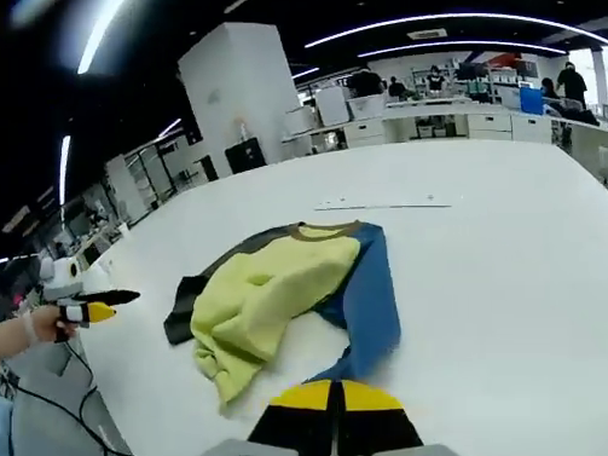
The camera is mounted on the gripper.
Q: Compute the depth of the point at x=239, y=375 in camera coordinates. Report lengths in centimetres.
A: about 21.9cm
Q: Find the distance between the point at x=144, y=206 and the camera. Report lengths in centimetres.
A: about 501.7cm
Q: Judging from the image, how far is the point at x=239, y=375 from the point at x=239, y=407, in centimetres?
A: about 3.3cm
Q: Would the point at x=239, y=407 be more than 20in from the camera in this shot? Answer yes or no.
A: no
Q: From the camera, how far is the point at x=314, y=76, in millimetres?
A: about 5492mm
